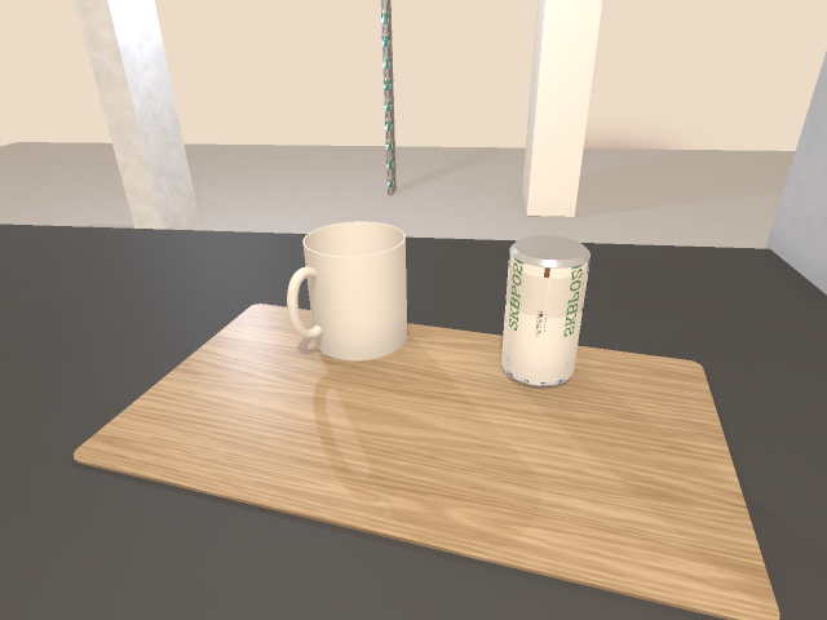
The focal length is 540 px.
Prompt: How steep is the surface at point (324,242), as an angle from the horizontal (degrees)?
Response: 90°.

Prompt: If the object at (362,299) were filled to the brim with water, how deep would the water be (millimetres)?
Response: 106 mm.

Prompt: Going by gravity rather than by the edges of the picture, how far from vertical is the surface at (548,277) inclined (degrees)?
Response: 0°.

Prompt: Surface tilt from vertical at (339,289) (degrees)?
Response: 0°.

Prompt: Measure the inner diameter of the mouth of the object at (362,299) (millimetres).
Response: 95 mm.

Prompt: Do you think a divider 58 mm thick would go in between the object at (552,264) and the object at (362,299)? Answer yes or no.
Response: Yes.

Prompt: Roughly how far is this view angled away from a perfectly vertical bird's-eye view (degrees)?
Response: 62°.

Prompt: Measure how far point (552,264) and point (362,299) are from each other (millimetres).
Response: 172 mm.

